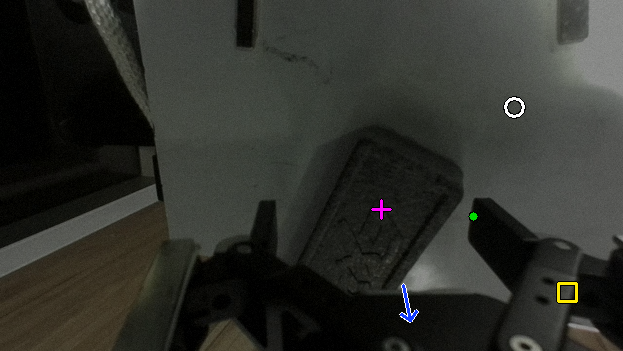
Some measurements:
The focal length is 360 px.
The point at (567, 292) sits 9.0 centimetres from the camera.
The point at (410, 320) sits 8.7 centimetres from the camera.
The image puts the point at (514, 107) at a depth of 15.9 centimetres.
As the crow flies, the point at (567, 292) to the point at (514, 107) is 9.5 centimetres.
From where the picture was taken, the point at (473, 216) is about 15.9 centimetres away.
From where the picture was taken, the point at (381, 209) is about 16.5 centimetres away.
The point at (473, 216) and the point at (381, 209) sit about 4.0 centimetres from each other.
